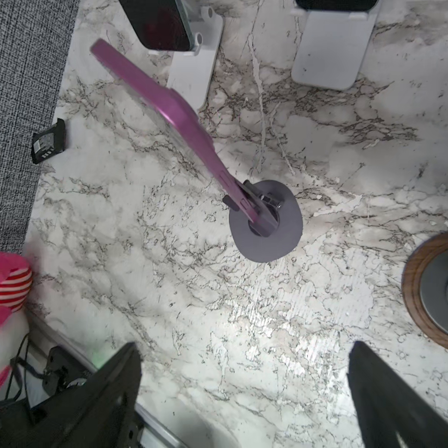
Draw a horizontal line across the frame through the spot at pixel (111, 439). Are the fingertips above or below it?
above
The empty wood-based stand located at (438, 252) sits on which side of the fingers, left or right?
right
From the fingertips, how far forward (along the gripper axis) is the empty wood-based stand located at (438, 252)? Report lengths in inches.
4.6
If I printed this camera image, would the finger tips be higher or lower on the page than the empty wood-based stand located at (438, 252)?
lower
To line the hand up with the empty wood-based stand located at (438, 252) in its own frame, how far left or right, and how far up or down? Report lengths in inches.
right 6.4; down 1.2
